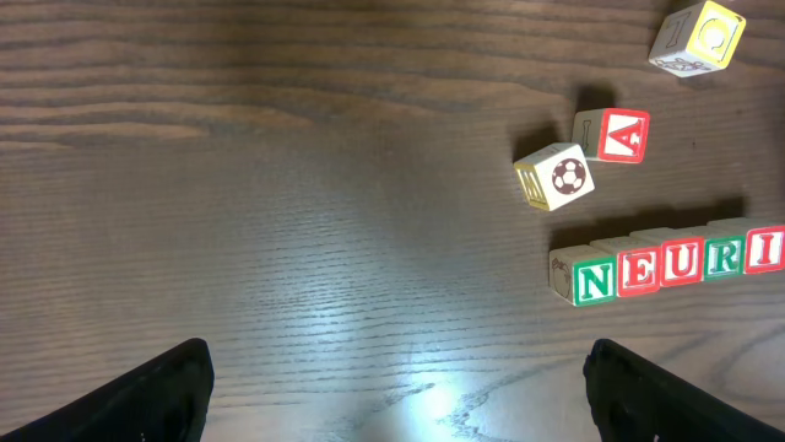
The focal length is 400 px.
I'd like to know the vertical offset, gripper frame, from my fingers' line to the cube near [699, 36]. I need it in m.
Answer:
I'd say 0.068 metres up.
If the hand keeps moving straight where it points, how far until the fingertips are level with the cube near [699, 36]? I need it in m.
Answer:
0.181 metres ahead.
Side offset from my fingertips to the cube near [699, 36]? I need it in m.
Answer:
Estimate: 0.176 metres right.
